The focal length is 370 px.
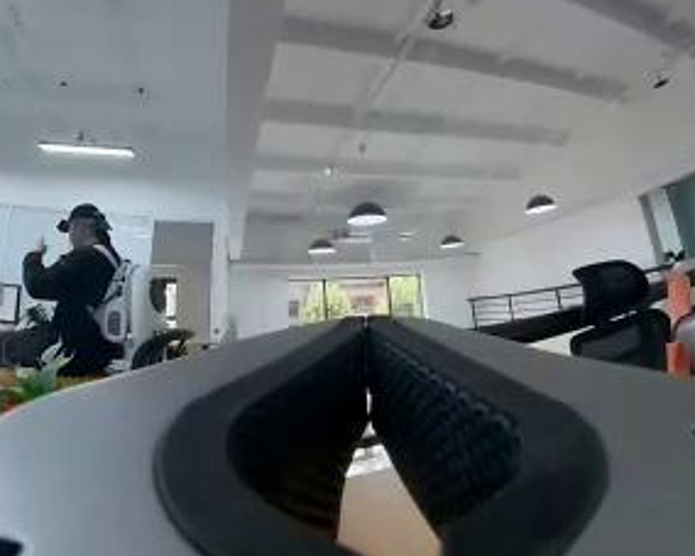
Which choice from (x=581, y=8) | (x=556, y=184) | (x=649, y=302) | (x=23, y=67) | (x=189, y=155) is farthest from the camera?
(x=556, y=184)

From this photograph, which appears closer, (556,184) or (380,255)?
(556,184)

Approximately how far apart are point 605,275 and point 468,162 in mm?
6157

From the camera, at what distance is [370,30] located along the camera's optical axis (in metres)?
3.286

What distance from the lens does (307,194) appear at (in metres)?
7.039

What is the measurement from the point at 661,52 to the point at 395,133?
4274mm

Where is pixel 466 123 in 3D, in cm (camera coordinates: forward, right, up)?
(543.2, 194.9, 240.8)

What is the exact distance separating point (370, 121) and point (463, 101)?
1429mm

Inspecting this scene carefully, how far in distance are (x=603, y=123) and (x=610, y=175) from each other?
0.971 meters

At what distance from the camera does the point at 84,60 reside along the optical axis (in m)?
3.248

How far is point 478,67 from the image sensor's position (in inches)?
149.01

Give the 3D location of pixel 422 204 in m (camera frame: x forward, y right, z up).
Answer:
(7.731, 1.594, 1.513)

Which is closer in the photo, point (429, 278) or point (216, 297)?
point (216, 297)

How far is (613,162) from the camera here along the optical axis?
5.508 m

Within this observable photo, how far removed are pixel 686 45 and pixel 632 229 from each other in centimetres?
328.9

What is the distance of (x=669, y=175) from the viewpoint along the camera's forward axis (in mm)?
4767

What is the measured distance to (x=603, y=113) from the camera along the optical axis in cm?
542.7

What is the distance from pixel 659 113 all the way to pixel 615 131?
0.845 meters

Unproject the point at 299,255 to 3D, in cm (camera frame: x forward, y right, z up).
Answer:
(761.0, -96.4, 42.4)

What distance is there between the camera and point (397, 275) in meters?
7.858

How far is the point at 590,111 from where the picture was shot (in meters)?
5.287

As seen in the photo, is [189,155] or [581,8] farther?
[189,155]

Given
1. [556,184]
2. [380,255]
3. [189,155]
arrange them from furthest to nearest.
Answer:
[380,255], [556,184], [189,155]
